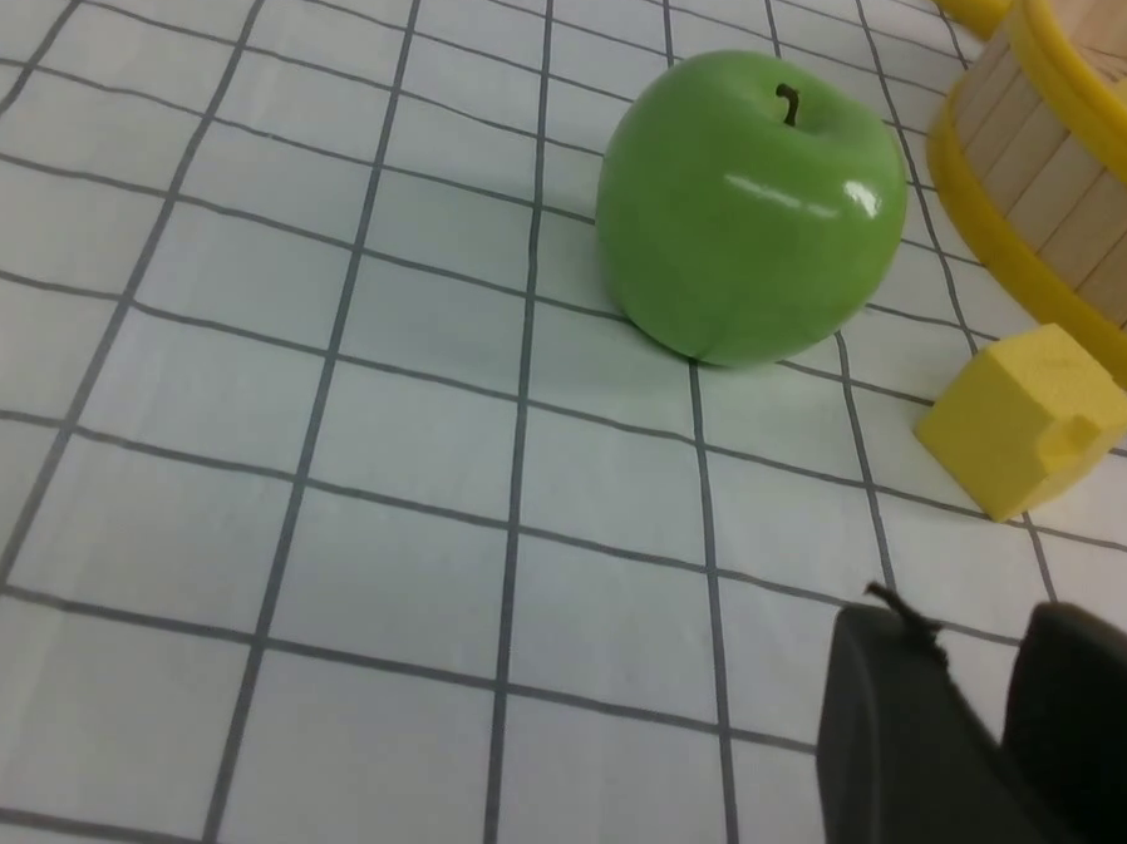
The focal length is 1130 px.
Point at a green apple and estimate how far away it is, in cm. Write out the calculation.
Position in the image: (749, 193)
Opposite edges: (668, 347), (819, 79)
Apparent size = √((819 - 668)² + (347 - 79)²) = 308 px
Real size ≈ 7.8 cm
Distance = focal length × real size / apparent size = 1130 × 7.8 / 308 = 28.6 cm
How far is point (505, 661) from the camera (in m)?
0.23
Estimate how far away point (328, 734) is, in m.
0.21
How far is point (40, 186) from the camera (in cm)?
27.8
